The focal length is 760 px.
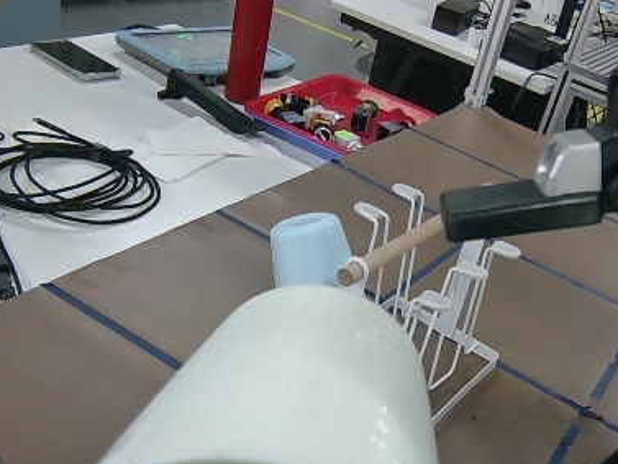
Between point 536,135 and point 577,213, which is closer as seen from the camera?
point 577,213

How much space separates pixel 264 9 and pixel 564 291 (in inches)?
29.22

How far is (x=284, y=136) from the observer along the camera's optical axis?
128.5 cm

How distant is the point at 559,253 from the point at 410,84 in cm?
126.5

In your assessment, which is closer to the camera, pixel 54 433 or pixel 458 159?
pixel 54 433

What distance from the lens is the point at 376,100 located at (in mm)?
1517

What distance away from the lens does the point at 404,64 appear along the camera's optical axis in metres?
2.19

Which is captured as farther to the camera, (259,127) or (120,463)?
(259,127)

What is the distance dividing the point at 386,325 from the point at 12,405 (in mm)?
507

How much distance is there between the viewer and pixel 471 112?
1.40m

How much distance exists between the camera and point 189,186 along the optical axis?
1.12 m

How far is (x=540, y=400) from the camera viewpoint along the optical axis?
0.72 meters

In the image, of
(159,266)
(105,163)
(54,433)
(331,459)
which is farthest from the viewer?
(105,163)

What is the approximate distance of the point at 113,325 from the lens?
0.71 metres

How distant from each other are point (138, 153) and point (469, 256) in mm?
621

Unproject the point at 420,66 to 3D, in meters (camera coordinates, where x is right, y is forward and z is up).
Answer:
(0.311, 2.128, 0.461)

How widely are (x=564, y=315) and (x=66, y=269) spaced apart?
57.6cm

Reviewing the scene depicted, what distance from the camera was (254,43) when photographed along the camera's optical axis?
1.38m

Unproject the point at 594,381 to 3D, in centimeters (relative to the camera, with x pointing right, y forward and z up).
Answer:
(29.8, 76.3, -15.6)

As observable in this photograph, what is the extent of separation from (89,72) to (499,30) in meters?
0.71

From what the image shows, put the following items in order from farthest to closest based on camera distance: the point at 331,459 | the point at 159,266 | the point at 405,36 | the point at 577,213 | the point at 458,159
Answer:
1. the point at 405,36
2. the point at 458,159
3. the point at 159,266
4. the point at 577,213
5. the point at 331,459

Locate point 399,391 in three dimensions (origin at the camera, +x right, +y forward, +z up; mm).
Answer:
(18, 154, -33)

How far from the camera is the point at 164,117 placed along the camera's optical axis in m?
1.31
